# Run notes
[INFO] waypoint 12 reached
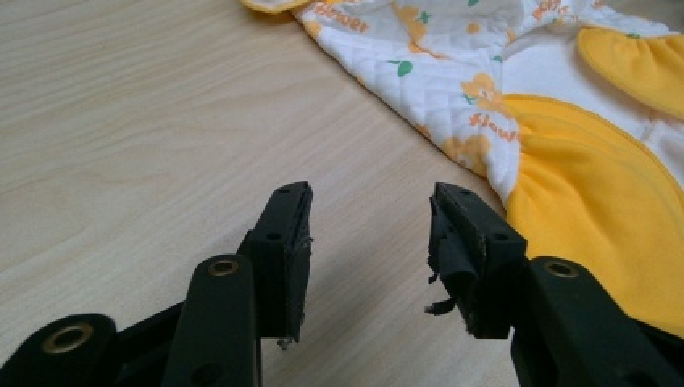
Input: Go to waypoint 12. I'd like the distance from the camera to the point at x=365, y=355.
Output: 11.6 centimeters
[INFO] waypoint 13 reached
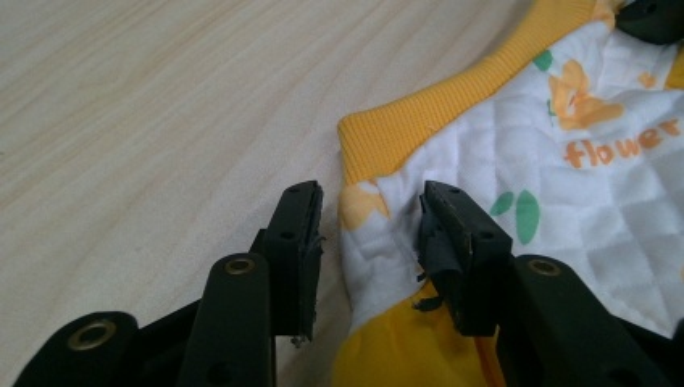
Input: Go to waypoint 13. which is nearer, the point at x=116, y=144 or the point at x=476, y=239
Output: the point at x=476, y=239
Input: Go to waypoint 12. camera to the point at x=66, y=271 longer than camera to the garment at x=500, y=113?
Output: nope
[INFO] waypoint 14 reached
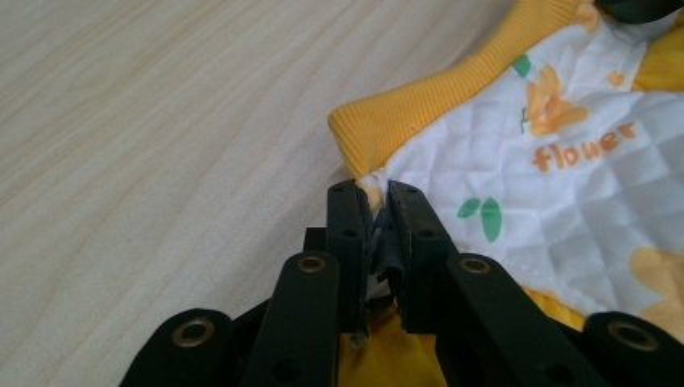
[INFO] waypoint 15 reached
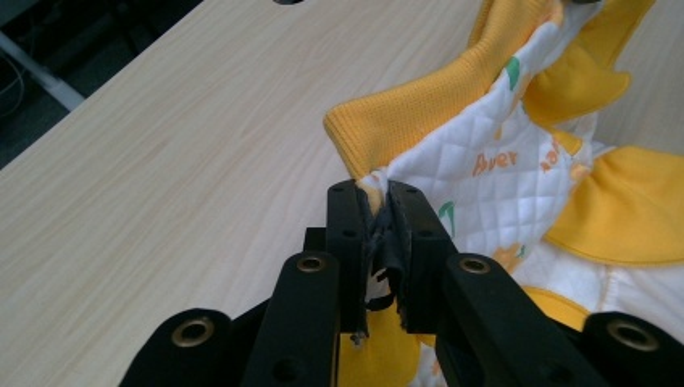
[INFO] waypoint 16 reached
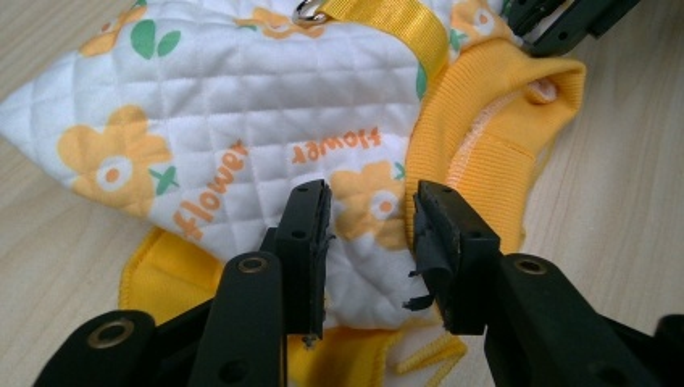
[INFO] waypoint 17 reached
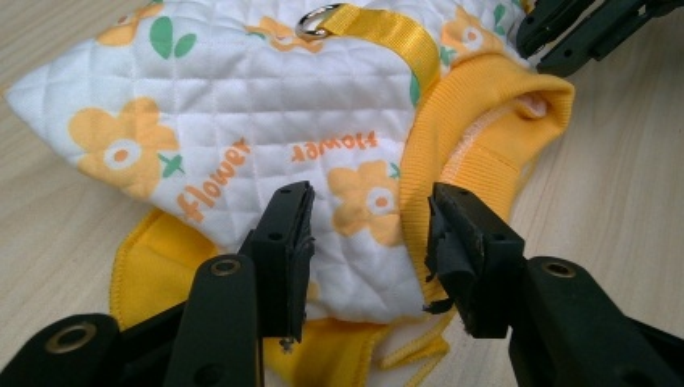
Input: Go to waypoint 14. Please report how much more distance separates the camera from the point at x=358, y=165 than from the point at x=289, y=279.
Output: 3.2 centimeters
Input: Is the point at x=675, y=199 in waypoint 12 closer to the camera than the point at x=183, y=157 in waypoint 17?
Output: nope
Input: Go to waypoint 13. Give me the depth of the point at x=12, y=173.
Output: 12.1 centimeters
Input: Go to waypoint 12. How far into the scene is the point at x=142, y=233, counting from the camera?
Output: 12.6 centimeters
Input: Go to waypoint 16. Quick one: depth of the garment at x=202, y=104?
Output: 10.2 centimeters
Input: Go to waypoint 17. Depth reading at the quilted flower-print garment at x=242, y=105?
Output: 11.0 centimeters
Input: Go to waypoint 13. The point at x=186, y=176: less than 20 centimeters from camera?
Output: yep
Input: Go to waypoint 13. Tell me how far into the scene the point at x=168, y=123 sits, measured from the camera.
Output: 12.8 centimeters
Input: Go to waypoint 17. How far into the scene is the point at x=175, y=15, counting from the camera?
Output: 10.8 centimeters
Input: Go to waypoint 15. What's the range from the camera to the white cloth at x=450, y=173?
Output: 10.3 centimeters
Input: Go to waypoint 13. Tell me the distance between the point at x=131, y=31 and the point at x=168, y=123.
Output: 4.7 centimeters
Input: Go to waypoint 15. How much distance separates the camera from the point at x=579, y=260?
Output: 20.0 centimeters
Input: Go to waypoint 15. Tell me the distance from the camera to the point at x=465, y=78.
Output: 10.0 centimeters
